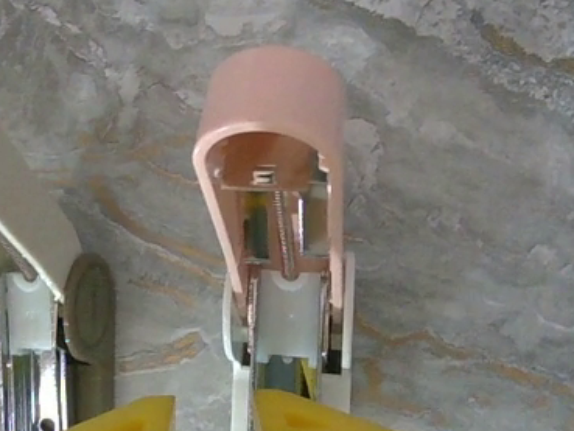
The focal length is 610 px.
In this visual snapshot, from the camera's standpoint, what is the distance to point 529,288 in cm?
14.7

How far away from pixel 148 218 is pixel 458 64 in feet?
0.280

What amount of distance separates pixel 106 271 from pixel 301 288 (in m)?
0.053

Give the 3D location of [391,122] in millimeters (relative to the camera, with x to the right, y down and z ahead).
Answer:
(25, -23, 151)

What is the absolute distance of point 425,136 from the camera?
15.0 centimetres

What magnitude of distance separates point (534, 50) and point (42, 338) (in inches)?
5.24

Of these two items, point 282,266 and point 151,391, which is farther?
point 151,391

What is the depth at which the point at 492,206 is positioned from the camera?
14.8cm

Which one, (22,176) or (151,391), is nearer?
(22,176)

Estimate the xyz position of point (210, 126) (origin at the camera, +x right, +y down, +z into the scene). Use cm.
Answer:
(-1.1, -1.3, 8.5)

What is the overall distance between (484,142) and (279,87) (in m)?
0.079

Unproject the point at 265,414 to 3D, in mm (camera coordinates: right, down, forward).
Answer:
(-3, 27, 84)

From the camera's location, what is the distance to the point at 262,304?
0.429 ft

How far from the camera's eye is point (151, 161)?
0.157m

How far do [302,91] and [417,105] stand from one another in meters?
0.072

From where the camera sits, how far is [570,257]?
0.480 ft

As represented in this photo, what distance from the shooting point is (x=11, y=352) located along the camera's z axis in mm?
138

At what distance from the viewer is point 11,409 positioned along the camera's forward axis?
0.139m

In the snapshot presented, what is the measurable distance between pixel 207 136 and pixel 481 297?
0.293ft

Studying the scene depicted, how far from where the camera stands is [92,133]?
0.158 metres
